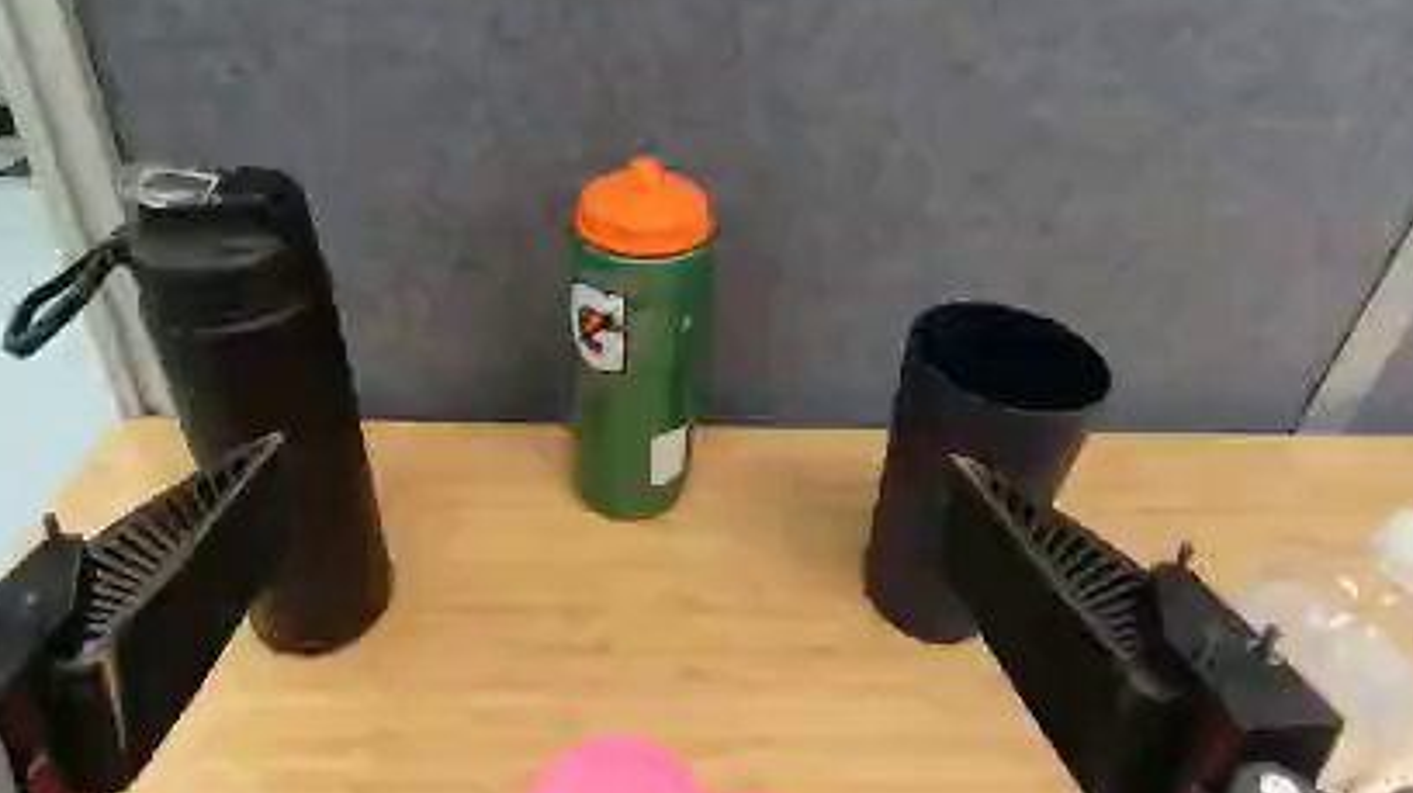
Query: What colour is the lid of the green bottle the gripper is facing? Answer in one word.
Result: Orange
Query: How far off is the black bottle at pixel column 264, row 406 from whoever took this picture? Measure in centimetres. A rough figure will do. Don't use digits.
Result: thirty-four centimetres
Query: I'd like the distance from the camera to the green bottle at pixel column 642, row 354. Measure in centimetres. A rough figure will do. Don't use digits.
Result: forty-four centimetres
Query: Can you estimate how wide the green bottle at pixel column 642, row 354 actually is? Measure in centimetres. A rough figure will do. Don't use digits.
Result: seven centimetres
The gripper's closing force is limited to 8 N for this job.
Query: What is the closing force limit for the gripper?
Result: The gripper's closing force is limited to 8 N.
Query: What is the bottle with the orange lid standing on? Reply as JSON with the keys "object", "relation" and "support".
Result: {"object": "bottle with orange lid", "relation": "on", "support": "wooden surface"}
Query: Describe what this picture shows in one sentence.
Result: Two black gripper fingers reach over a light wooden surface with a tall black bottle, a green bottle with an orange lid, an open dark cylindrical container and part of a pink object, in front of a grey panel.
